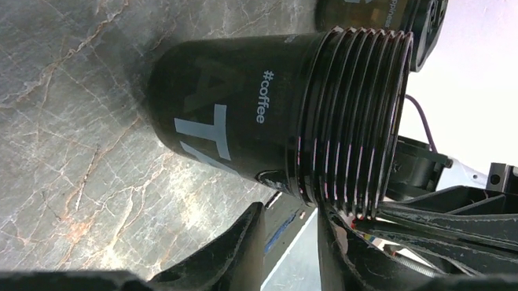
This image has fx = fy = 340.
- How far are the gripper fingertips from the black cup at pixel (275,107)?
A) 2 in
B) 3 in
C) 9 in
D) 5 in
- A
